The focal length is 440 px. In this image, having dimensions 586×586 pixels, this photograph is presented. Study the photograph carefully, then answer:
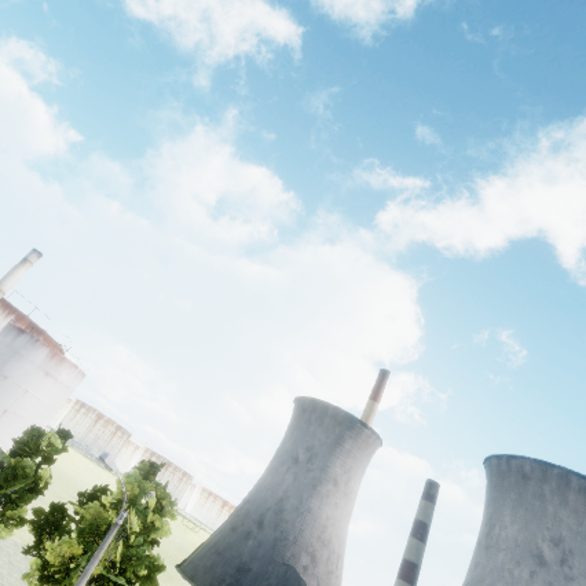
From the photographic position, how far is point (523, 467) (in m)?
83.6

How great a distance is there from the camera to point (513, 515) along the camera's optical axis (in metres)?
81.3

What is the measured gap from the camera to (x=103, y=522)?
2353 centimetres

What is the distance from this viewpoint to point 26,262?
56.7 m

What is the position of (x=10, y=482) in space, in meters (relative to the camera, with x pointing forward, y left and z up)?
(29.38, 17.89, -11.54)

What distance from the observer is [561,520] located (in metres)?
77.4

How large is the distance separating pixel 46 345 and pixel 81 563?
45933mm

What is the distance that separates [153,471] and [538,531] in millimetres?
76811

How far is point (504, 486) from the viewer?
85.4 meters

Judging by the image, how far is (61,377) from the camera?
60.8 m

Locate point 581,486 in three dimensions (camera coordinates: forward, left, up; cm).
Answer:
(7868, -4762, -3094)

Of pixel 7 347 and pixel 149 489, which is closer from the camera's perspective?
pixel 149 489

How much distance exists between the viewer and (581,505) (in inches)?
3064

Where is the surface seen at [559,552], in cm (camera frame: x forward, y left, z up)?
(7540, -4136, -3932)

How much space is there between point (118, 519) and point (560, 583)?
261 feet

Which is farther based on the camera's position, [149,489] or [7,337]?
[7,337]

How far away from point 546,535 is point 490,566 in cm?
1036

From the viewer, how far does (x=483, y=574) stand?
79.5 m

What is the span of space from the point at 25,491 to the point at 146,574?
9481 mm

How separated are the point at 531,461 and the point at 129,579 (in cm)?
8028

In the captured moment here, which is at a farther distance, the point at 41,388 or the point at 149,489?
the point at 41,388
